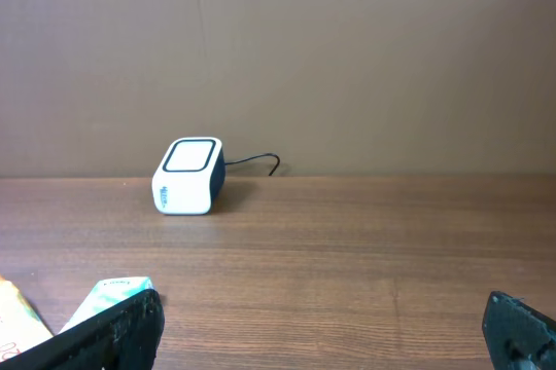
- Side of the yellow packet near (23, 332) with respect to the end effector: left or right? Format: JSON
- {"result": "left"}
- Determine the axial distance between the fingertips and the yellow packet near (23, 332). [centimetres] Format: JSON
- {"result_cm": 14.0}
